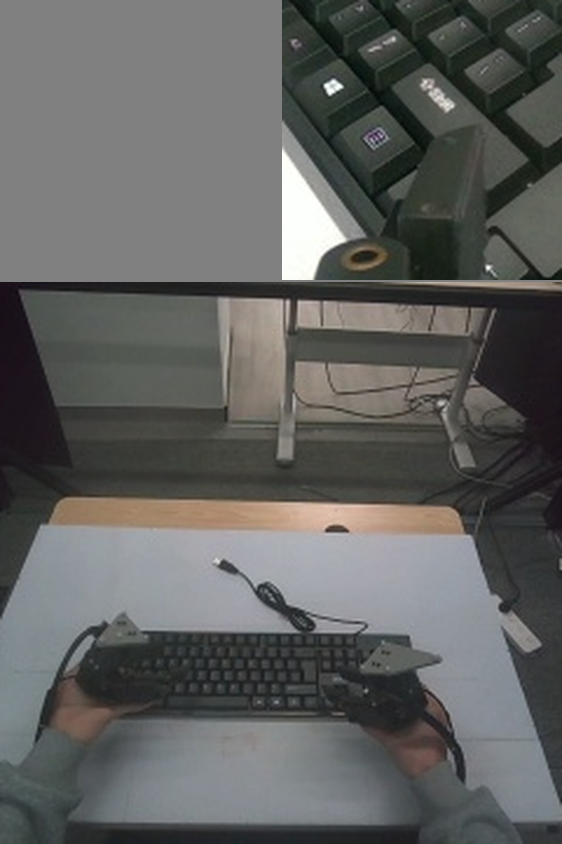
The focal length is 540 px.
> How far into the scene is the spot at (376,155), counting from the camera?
roughly 143 millimetres
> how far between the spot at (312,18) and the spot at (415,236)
roughly 128 millimetres
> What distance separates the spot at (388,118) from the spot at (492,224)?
roughly 42 millimetres
